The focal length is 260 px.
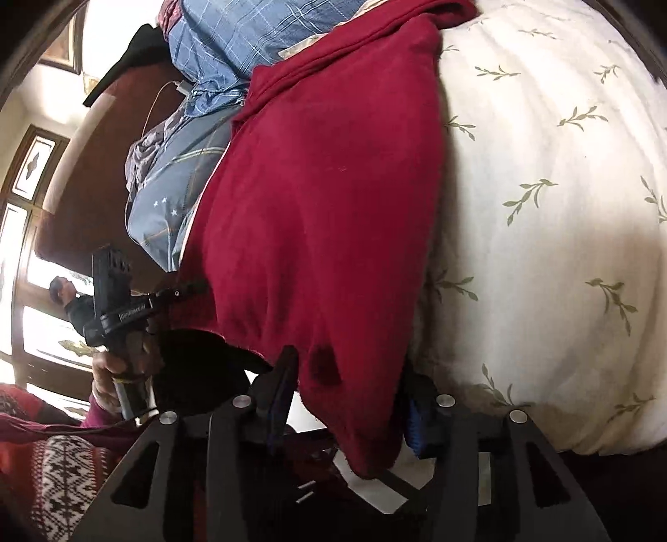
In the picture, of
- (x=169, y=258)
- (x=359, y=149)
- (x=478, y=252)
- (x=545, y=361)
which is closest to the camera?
(x=545, y=361)

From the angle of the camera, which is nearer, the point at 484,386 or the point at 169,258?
the point at 484,386

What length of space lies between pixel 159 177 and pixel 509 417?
0.709 metres

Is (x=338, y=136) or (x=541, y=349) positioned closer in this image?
(x=541, y=349)

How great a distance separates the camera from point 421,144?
9.3cm

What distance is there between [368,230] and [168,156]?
2.129ft

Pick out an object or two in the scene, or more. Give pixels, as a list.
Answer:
- white cable (153,105)
- dark headboard (83,167)

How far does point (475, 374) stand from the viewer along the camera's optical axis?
8.7 cm

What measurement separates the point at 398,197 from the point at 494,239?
1.61 inches

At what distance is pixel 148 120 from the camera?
50.8 centimetres

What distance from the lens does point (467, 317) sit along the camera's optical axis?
0.091 m

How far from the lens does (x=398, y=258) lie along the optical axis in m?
0.092

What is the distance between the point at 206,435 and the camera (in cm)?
6.3

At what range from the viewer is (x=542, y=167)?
0.208ft

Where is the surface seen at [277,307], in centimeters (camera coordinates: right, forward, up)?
(-3.5, 14.7, -1.4)

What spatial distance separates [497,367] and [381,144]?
10.8cm

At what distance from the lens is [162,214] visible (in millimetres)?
443

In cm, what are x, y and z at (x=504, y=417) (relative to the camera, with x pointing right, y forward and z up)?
(5.7, 6.4, -4.6)
